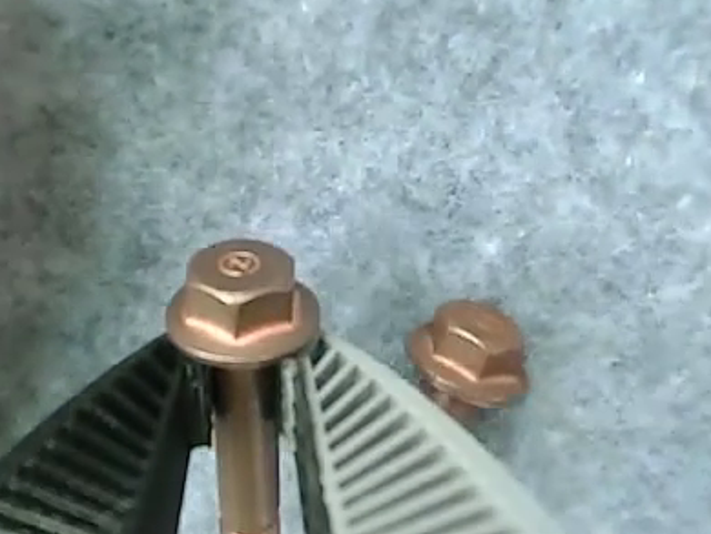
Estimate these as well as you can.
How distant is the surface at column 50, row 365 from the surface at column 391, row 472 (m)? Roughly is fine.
0.08 metres

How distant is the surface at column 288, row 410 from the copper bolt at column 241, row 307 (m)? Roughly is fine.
0.02 metres

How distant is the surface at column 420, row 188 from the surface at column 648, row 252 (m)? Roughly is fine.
0.04 metres

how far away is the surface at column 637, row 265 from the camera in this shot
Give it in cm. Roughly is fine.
14 centimetres

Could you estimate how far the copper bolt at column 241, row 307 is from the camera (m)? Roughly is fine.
0.11 metres

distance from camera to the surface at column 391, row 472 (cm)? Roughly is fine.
10 centimetres

